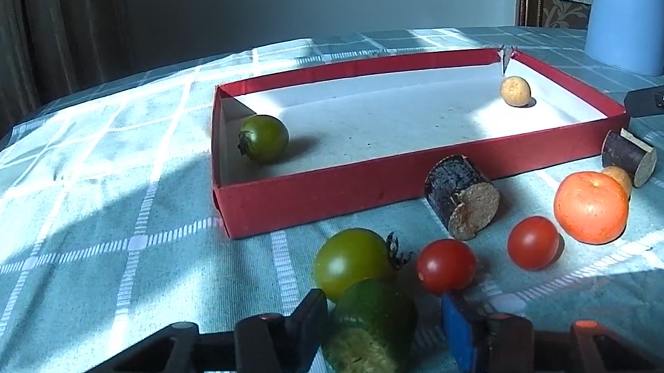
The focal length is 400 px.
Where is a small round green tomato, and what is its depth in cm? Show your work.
Position in the image: (265, 135)
Endpoints: (261, 163), (266, 114)
Size in pixels = sqrt((266 - 261)**2 + (163 - 114)**2) = 49 px
Physical size ~ 3.5 cm
Depth = focal length * physical size / size in pixels = 400 * 3.5 / 49 = 28.6 cm
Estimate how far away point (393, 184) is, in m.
0.22
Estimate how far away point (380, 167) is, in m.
0.21
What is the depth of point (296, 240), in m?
0.21
